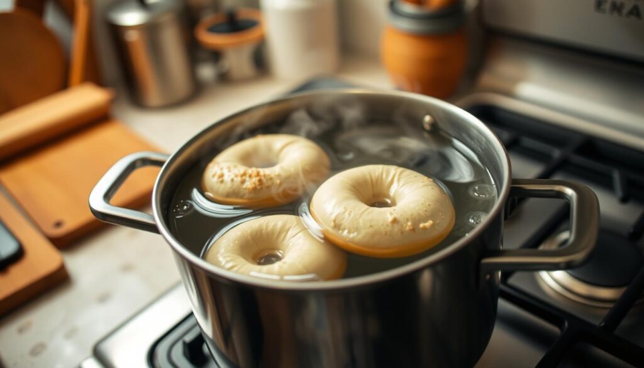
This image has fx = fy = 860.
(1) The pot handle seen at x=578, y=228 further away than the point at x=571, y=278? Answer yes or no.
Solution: No.
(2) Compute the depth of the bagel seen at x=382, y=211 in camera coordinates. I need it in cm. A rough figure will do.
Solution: 66
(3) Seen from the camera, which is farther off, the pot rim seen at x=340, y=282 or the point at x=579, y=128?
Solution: point at x=579, y=128
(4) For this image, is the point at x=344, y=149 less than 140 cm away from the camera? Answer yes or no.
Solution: Yes.
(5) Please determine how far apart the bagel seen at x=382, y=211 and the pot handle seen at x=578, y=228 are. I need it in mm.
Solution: 153
